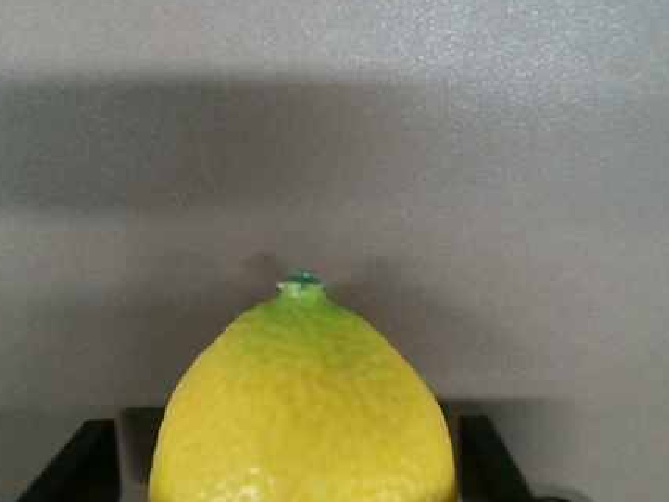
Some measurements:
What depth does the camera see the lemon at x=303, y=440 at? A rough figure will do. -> 10cm
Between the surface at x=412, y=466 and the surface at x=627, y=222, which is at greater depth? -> The surface at x=627, y=222
